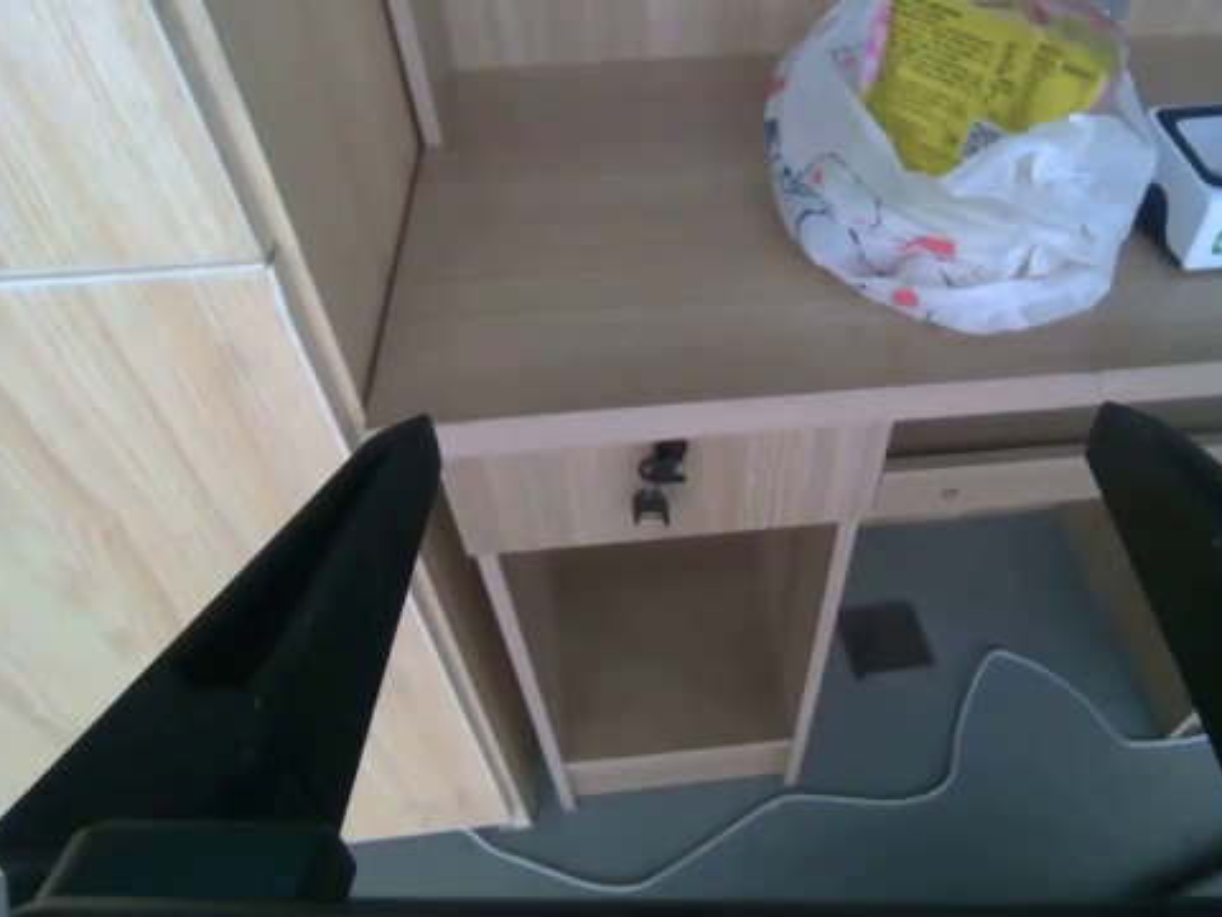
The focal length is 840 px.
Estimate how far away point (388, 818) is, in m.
0.871
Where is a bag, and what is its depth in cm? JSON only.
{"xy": [973, 245], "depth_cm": 49.0}
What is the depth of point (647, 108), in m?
0.701
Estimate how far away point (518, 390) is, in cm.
49.3
